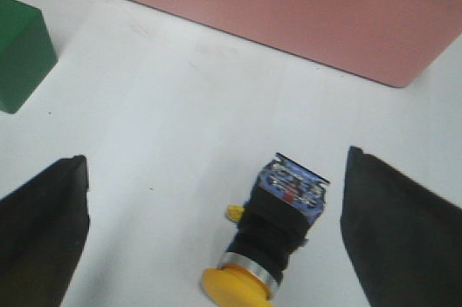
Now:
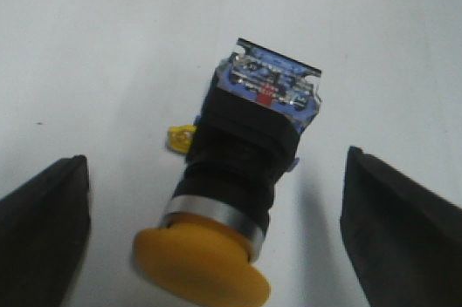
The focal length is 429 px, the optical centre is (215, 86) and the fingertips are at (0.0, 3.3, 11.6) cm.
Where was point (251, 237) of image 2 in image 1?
[270, 285]
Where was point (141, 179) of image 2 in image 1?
[208, 234]
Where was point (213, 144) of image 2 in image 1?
[253, 223]
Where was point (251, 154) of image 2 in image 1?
[275, 233]
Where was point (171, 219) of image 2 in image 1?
[224, 265]
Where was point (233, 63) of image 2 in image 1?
[271, 169]
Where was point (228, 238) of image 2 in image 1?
[256, 283]
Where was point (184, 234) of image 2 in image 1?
[231, 275]
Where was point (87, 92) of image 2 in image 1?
[180, 171]
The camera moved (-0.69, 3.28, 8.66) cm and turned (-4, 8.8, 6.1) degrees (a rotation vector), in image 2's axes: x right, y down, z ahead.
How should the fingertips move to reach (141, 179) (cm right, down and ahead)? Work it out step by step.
In image 1: (208, 234)
Lens distortion: small
Without the rotation = (208, 234) rotated by (4, -8.8, -6.1) degrees = (157, 206)
Parallax in y = 206 - 179 = 27 px
Pixels from centre = 206 - 86 = 120 px
Depth = (focal length × move down - pixels from centre × move ahead) / parallax = (429 × 3.28 - 120 × 8.66) / 27 = (1407.12 - 1039.2) / 27 = 367.92 / 27 = 13.6 cm
Right of the camera = (x - centre x) × depth / focal length = (141 - 215) × 13.6 / 429 = -2.3 cm
Down from the camera = (y - centre y) × depth / focal length = (179 - 86) × 13.6 / 429 = 2.9 cm
From the fingertips = (right, down, depth) - fingertips = (-2.3, 2.9, 13.6) - (0.0, 3.3, 11.6) = (-2.3, -0.4, 2.0) cm
Would the fingertips close on that exact spot? no
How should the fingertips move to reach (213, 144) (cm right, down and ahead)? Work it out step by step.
In image 1: (253, 223)
Lens distortion: small
Without the rotation = (253, 223) rotated by (4, -8.8, -6.1) degrees = (199, 189)
Parallax in y = 189 - 144 = 45 px
Pixels from centre = 189 - 86 = 103 px
Depth = (focal length × move down - pixels from centre × move ahead) / parallax = (429 × 3.28 - 103 × 8.66) / 45 = (1407.12 - 891.98) / 45 = 515.14 / 45 = 11.4 cm
Right of the camera = (x - centre x) × depth / focal length = (213 - 215) × 11.4 / 429 = -0.1 cm
Down from the camera = (y - centre y) × depth / focal length = (144 - 86) × 11.4 / 429 = 1.5 cm
From the fingertips = (right, down, depth) - fingertips = (-0.1, 1.5, 11.4) - (0.0, 3.3, 11.6) = (-0.1, -1.8, -0.2) cm
Would the fingertips close on that exact spot? maybe
